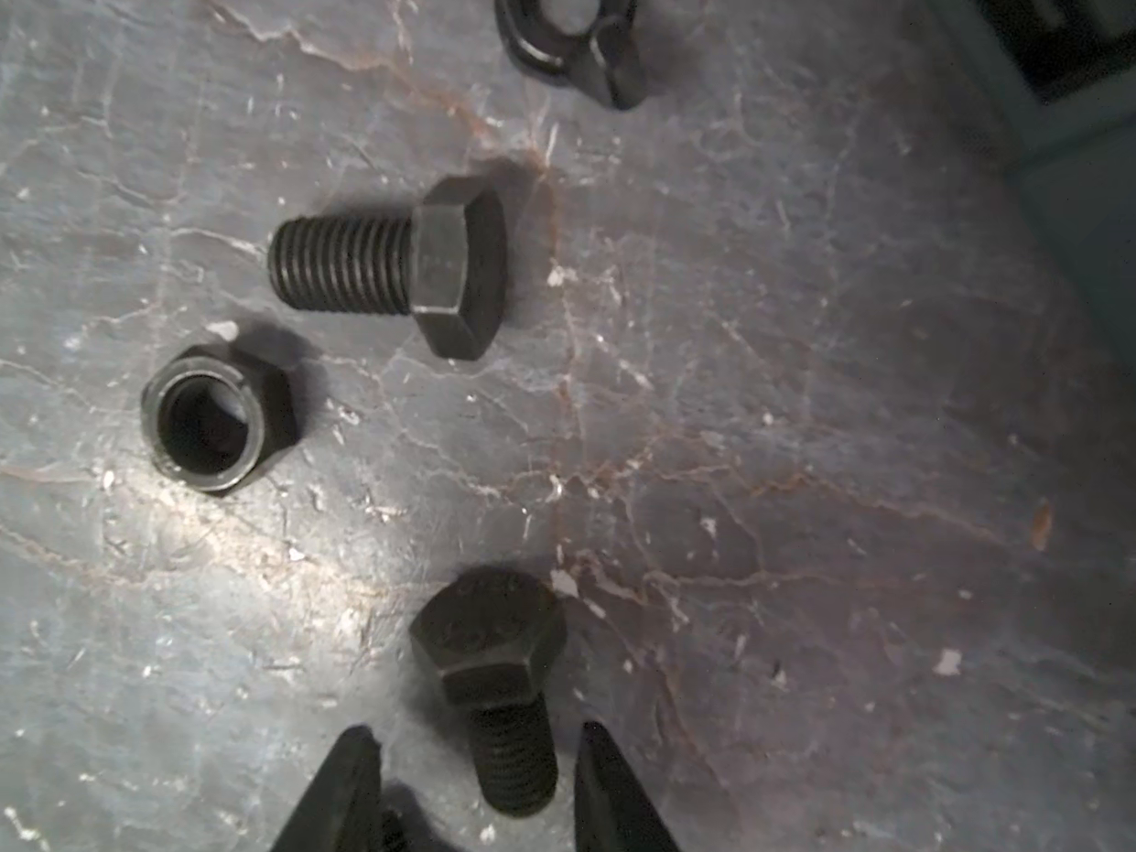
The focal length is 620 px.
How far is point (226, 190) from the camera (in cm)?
10.4
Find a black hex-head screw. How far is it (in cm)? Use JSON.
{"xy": [489, 631], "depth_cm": 9.7}
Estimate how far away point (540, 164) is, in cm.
9.9
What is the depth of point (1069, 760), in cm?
10.3
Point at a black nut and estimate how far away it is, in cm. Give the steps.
Pixel: (214, 406)
Edges: (156, 466), (276, 367)
Span in pixels = √((276 − 156)² + (466 − 367)²) = 156 px
True span ≈ 2.4 cm
Depth = focal length × true span / span in pixels = 620 × 2.4 / 156 = 9.5 cm
